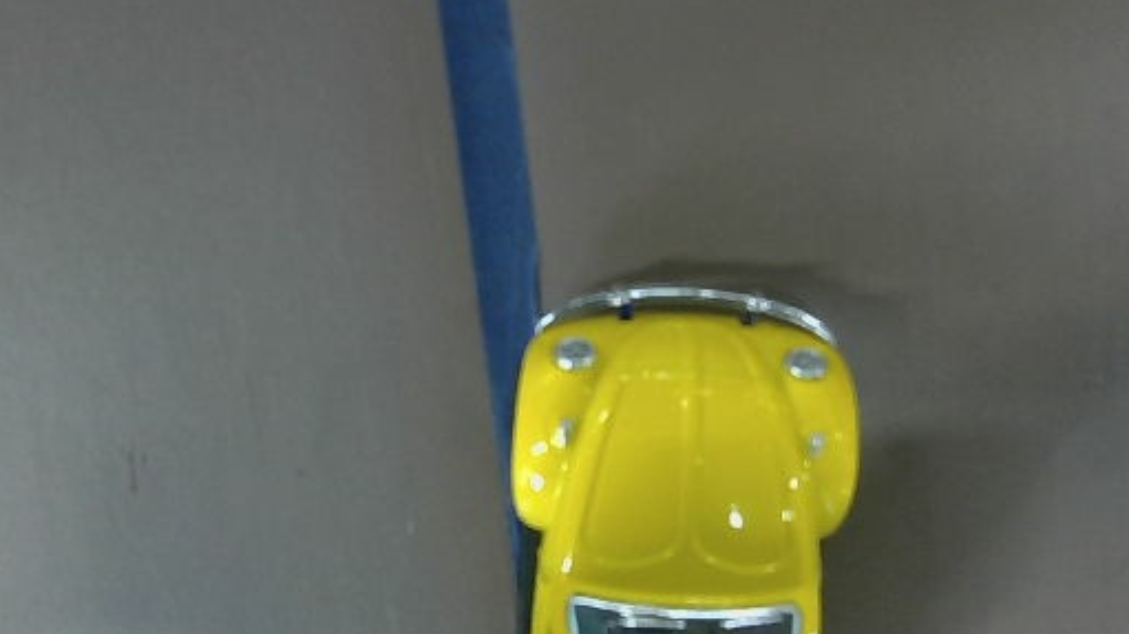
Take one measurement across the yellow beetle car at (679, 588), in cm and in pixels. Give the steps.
Real span ≈ 3.5 cm
Edge pixels: (535, 588), (818, 588)
Apparent span = 818 − 535 = 283 px
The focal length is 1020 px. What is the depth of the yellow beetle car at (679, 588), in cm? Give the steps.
Distance = focal length × real span ÷ apparent span = 1020 × 3.5 ÷ 283 = 12.6 cm
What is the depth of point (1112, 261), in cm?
15.7
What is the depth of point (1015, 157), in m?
0.15
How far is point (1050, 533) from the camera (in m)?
0.17
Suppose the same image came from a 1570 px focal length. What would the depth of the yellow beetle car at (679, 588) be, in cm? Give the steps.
Distance = focal length × real span ÷ apparent span = 1570 × 3.5 ÷ 283 = 19.4 cm
